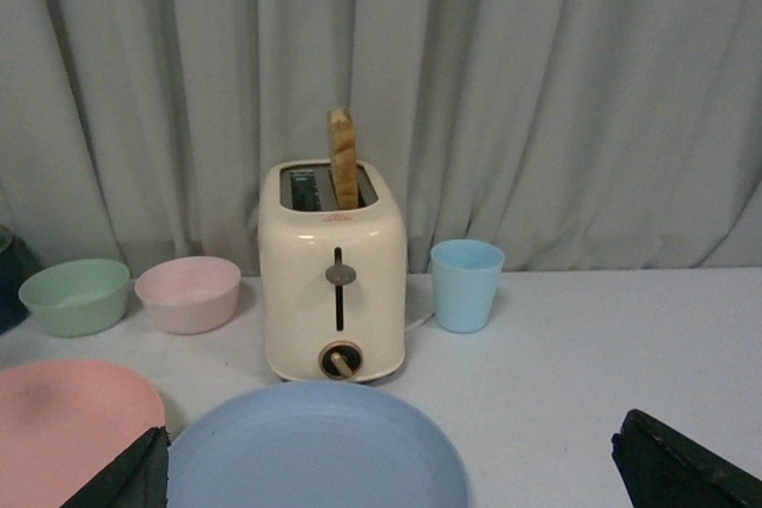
sideways and up-down gripper shift to the blue plate near (320, 494)	left by 13 mm, down by 257 mm
the blue plate near (320, 494) ahead of fingertips along the gripper's axis	209 mm
